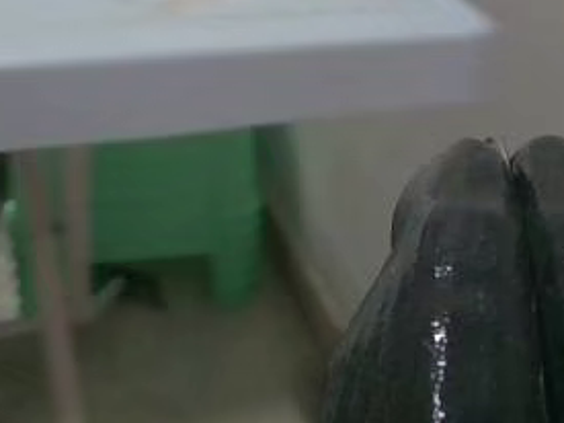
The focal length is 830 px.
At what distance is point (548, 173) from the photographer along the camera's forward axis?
0.081 meters

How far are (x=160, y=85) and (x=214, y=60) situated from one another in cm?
2.4

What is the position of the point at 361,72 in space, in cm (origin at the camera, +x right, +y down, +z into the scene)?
(3.7, -6.5, 39.2)

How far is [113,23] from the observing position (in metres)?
0.365

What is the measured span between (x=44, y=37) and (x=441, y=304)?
313 millimetres

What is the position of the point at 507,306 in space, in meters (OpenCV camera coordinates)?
(0.018, 0.008, 0.065)

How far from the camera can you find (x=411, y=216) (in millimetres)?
80

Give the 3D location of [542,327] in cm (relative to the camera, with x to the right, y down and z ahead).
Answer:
(2.1, 0.9, 6.5)

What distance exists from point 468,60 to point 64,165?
570 millimetres

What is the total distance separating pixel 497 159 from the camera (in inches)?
3.63

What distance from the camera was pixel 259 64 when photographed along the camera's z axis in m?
0.372

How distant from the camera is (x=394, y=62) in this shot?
0.394 meters

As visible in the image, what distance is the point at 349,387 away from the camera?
0.208ft

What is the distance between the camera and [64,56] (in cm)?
34.2

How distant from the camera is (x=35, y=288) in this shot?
874 millimetres

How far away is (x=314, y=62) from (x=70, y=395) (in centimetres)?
60.5
